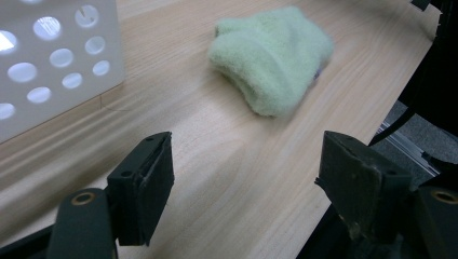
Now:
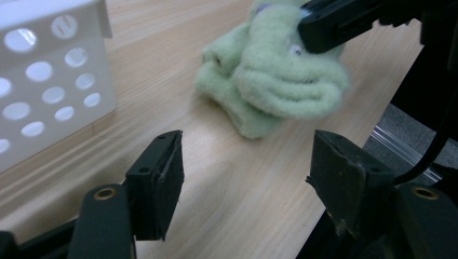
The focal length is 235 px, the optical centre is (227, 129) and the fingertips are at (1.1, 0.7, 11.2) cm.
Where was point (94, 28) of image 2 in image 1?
out of view
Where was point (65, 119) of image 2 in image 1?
[73, 86]
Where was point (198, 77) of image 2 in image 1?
[210, 52]
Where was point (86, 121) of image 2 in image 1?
[95, 91]
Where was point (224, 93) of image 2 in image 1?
[239, 68]
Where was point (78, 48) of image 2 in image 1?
[89, 5]
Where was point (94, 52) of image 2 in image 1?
[106, 12]
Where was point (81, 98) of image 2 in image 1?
[90, 65]
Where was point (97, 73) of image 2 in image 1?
[108, 38]
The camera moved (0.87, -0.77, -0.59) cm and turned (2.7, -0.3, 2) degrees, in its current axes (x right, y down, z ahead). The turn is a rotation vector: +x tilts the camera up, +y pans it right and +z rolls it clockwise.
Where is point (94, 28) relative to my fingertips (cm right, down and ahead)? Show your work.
In image 1: out of view, so can't triangulate
Depth ≈ 10.0 cm
Right of the camera = (x - centre x) × depth / focal length = (94 - 227) × 10.0 / 235 = -5.7 cm
Down from the camera = (y - centre y) × depth / focal length = (28 - 129) × 10.0 / 235 = -4.3 cm
Offset = (right, down, depth) - fingertips = (-5.7, -4.3, 10.0) - (1.1, 0.7, 11.2) = (-6.8, -5.0, -1.2) cm
Would the fingertips close on that exact spot? no
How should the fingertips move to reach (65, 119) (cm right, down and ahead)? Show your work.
In image 1: (73, 86)
Lens distortion: small
Corrected for the turn = (73, 86) rotated by (-2.7, 0.3, -2) degrees = (75, 103)
Parallax in y = 103 - 119 = -16 px
Pixels from centre = 103 - 129 = -26 px
Depth = (focal length × move down - pixels from centre × move ahead) / parallax = (235 × (-0.77) - (-26) × (-0.59)) / (-16) = (-180.95 - 15.34) / (-16) = -196.29 / (-16) = 12.3 cm
Right of the camera = (x - centre x) × depth / focal length = (65 - 227) × 12.3 / 235 = -8.5 cm
Down from the camera = (y - centre y) × depth / focal length = (119 - 129) × 12.3 / 235 = -0.5 cm
Offset = (right, down, depth) - fingertips = (-8.5, -0.5, 12.3) - (1.1, 0.7, 11.2) = (-9.6, -1.2, 1.1) cm
Would the fingertips close on that exact spot? no
